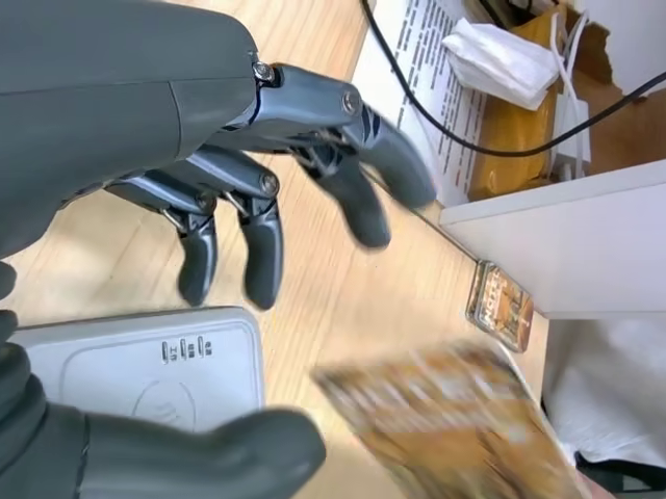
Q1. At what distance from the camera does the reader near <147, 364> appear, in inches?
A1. It's about 6.8 inches away.

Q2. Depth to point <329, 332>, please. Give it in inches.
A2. About 10.8 inches from the camera.

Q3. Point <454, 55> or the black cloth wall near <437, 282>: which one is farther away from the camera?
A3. I can't spot any black cloth wall.

